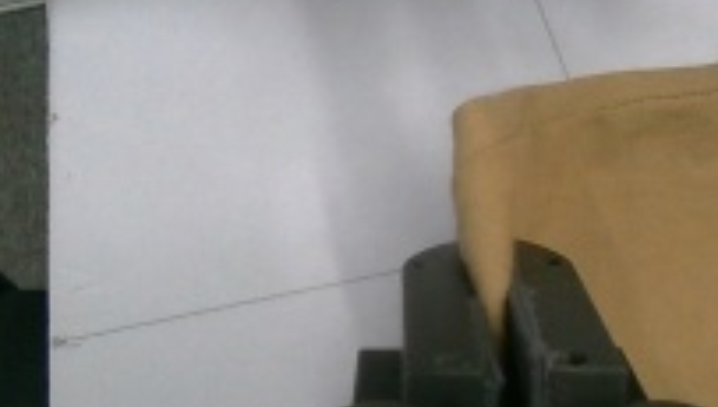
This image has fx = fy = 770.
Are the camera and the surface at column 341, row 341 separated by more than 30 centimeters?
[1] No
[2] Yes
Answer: 1
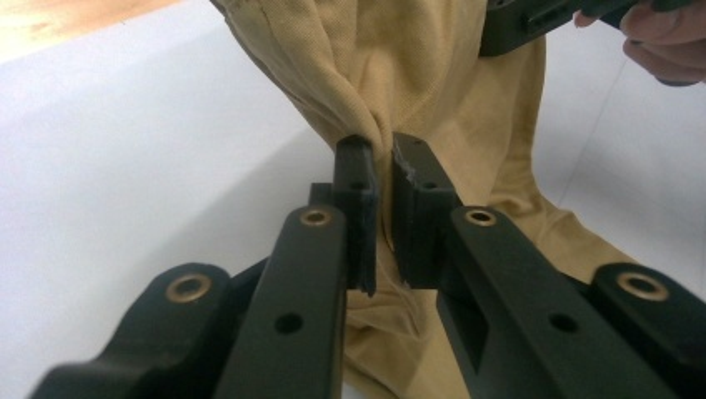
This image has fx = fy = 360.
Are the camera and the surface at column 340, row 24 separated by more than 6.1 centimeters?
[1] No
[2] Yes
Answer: 2
